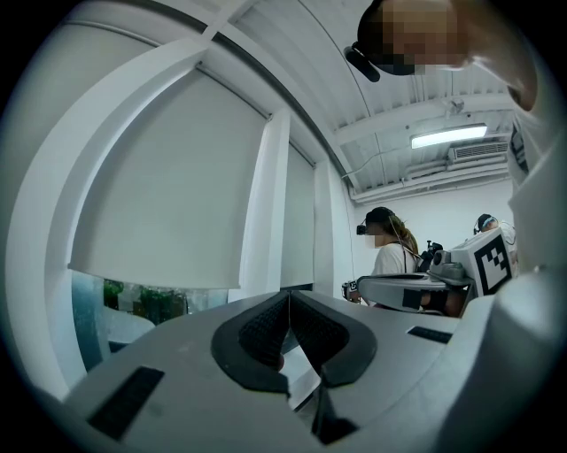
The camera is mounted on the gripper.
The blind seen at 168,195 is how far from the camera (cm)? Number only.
45.3

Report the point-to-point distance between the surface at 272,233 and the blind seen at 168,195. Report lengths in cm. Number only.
50.1

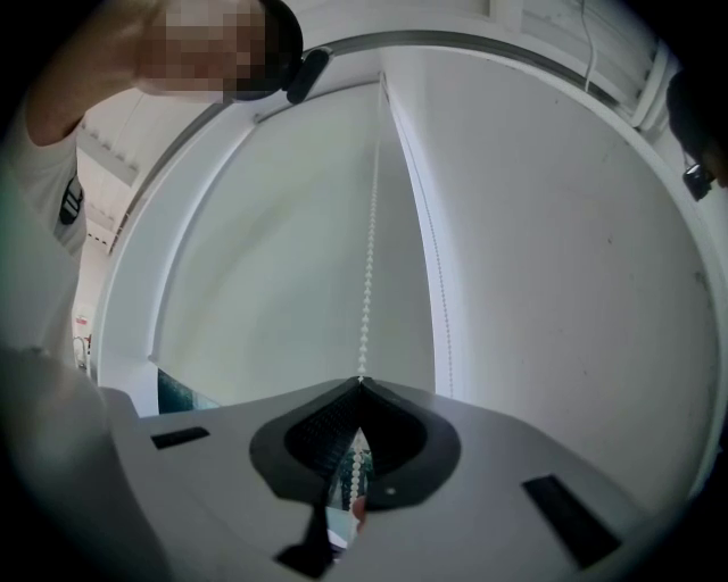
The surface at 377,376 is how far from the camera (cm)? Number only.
19.5

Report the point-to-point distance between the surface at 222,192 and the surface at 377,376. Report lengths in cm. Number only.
68.6

